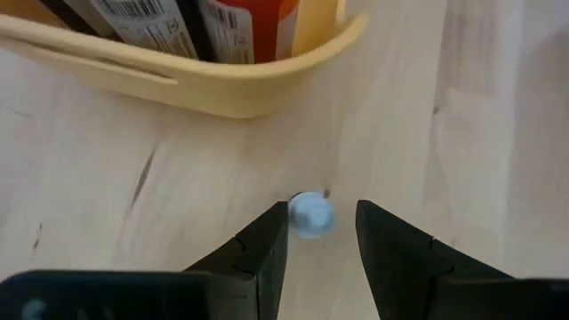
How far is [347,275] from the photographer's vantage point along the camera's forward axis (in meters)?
0.141

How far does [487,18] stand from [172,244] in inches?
8.51

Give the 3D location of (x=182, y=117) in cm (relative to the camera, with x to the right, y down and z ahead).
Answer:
(-5.2, -2.3, 14.3)

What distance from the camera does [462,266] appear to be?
6.0 centimetres

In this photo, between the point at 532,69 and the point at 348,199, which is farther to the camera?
the point at 532,69

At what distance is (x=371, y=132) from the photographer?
0.500 ft

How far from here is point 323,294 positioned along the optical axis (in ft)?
0.456

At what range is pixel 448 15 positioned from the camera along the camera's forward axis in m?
0.166

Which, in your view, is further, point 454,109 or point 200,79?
point 454,109

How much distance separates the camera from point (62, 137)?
5.35 inches

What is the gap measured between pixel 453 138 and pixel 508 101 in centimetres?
4.3

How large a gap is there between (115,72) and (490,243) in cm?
18.5

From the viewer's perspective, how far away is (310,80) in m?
0.152

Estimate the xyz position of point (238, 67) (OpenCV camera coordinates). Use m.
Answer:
(-0.011, -0.022, 0.067)

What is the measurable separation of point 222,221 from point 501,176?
0.153 m

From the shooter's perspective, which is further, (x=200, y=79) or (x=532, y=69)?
(x=532, y=69)

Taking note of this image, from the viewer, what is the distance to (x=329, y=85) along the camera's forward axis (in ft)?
0.502

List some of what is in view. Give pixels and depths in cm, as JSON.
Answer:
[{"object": "small pale blue cap", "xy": [309, 214], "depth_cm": 11.9}]
